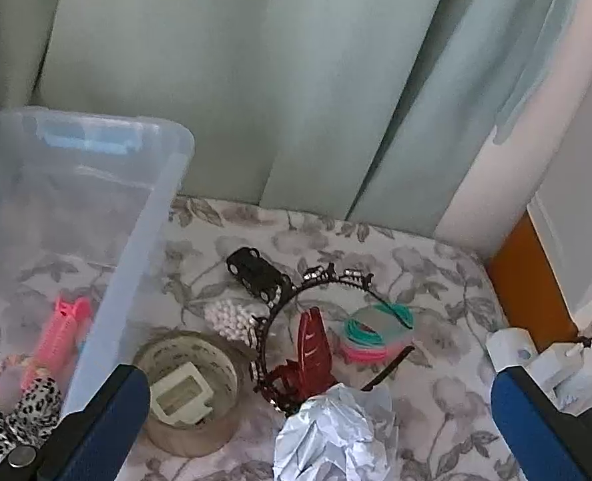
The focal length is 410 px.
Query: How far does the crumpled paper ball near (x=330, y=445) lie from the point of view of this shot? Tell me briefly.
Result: Maybe 25.2 centimeters.
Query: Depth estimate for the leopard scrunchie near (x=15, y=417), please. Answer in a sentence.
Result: I'd say 22.8 centimeters.
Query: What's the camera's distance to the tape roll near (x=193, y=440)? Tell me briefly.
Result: Close to 28.5 centimeters.
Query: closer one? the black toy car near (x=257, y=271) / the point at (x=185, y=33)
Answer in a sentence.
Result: The nearer one is the point at (x=185, y=33).
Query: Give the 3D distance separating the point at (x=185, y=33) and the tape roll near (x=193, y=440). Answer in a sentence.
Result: That's roughly 34.6 centimeters.
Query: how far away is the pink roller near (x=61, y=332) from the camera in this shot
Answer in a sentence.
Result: That's 32.0 centimeters.
